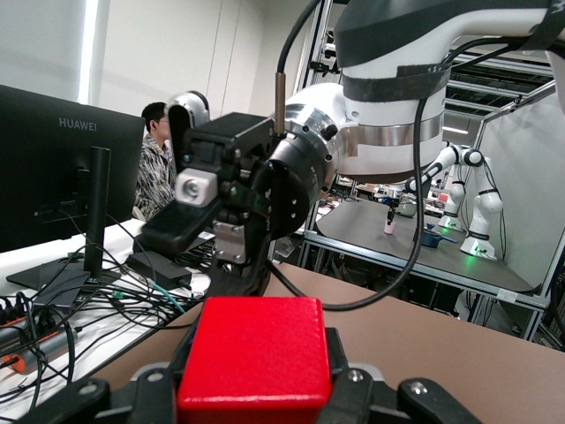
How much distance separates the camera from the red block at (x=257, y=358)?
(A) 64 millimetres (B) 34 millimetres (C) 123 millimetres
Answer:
C
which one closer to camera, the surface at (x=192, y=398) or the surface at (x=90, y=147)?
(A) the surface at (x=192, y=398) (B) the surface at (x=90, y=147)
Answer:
A
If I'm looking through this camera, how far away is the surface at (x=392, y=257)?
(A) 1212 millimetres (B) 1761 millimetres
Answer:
B
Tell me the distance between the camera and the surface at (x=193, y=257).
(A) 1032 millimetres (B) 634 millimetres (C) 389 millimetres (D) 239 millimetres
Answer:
A
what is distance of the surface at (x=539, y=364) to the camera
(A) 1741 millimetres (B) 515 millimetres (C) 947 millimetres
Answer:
C
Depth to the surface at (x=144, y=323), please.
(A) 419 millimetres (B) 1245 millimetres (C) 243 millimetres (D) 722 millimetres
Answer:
D
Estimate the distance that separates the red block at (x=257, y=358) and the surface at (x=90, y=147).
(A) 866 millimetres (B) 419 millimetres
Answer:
A
